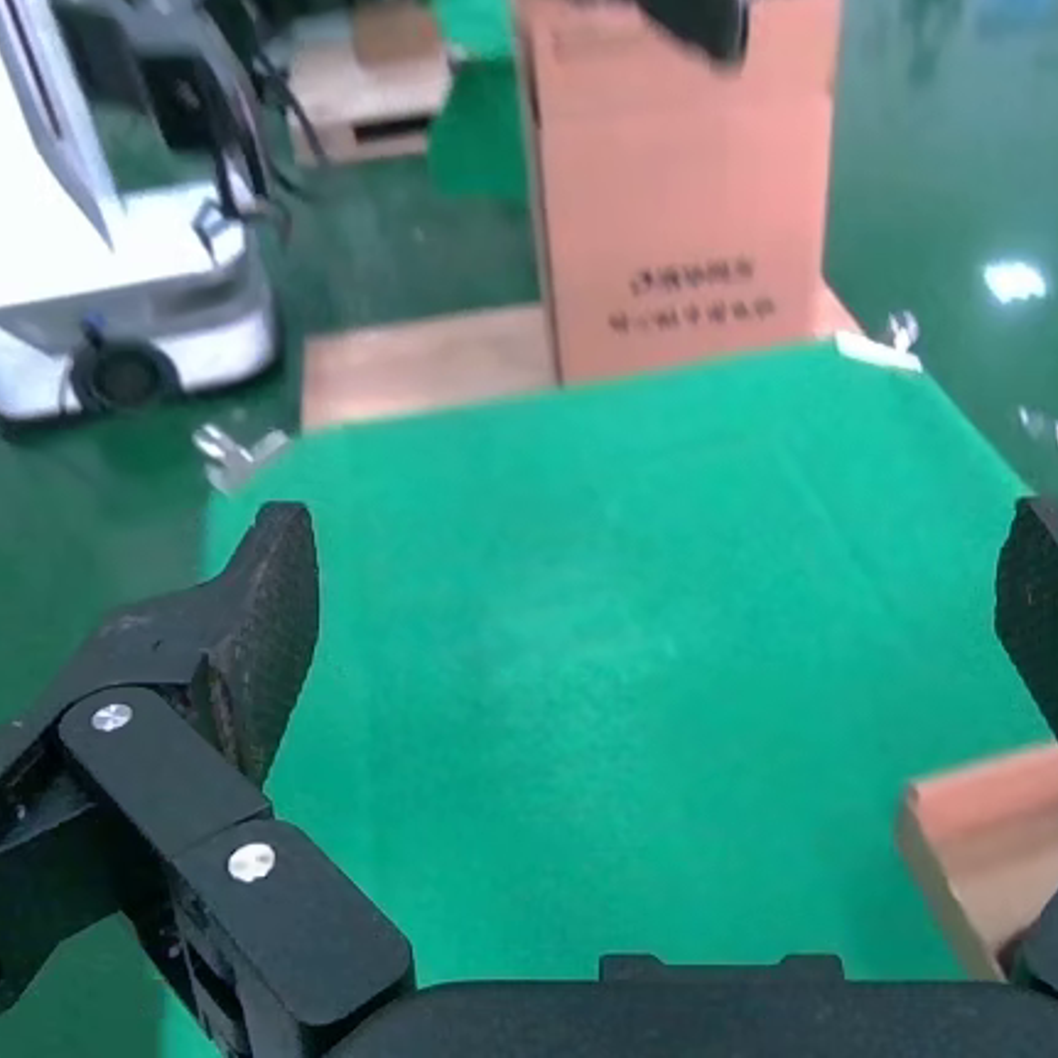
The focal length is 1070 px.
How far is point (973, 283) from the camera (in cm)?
223.1
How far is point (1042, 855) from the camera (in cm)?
53.3
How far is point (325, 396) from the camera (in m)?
2.147
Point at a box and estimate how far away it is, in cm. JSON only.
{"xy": [678, 143], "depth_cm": 147.0}
